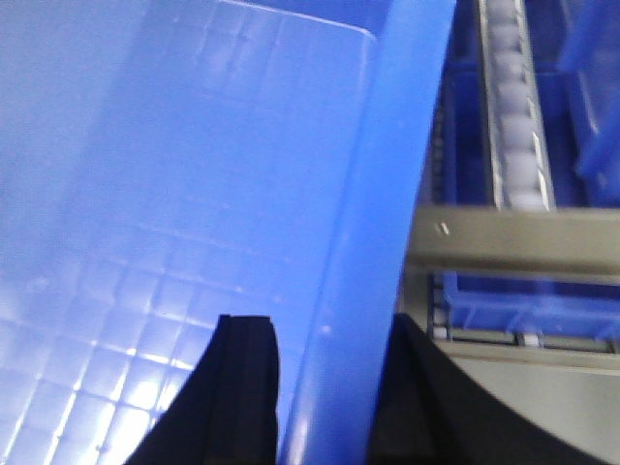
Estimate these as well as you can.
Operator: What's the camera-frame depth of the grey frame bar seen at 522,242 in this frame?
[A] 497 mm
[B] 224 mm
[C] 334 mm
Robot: [C] 334 mm
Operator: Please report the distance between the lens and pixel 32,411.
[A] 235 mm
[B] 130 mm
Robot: [A] 235 mm
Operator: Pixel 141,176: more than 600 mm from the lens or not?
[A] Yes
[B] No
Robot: [B] No
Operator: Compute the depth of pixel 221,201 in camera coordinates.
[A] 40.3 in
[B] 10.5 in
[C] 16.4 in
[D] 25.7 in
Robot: [B] 10.5 in
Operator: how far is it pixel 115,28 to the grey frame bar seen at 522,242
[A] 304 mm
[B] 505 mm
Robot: [A] 304 mm
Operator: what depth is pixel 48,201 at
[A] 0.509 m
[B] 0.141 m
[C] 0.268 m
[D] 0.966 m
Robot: [C] 0.268 m
